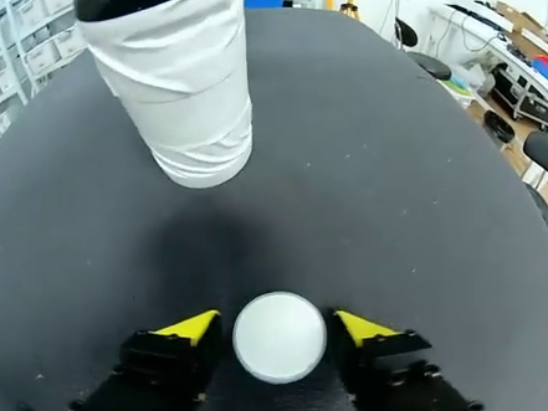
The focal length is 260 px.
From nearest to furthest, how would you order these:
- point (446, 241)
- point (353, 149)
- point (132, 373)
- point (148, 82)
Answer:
point (132, 373), point (148, 82), point (446, 241), point (353, 149)

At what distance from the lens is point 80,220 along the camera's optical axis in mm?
149

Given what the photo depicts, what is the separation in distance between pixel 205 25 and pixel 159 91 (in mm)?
32

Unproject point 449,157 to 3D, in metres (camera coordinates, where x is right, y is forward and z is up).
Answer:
(0.145, 0.180, 0.043)

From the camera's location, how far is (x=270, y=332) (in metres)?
0.090

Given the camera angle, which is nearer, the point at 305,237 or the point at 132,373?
the point at 132,373

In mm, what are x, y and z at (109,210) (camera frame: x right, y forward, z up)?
(-111, 153, -2)

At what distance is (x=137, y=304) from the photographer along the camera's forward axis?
0.115 metres

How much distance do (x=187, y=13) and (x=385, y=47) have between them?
405 millimetres

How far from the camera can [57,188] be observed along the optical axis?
0.169 metres

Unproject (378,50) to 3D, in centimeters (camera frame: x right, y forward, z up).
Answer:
(16.0, 33.3, 24.6)

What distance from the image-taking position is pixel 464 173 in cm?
16.9

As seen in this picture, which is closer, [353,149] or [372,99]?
[353,149]

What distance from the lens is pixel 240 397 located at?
0.089 metres

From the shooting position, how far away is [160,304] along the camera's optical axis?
116 mm

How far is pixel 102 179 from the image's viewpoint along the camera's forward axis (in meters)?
0.171

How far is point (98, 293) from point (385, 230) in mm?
168

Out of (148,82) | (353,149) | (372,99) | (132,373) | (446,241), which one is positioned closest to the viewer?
(132,373)

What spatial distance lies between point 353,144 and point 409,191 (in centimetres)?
5.5

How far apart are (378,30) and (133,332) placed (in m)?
2.618

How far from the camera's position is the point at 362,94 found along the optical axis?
0.769 feet

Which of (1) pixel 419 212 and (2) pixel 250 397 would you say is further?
(1) pixel 419 212

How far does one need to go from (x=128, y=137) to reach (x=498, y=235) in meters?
0.305
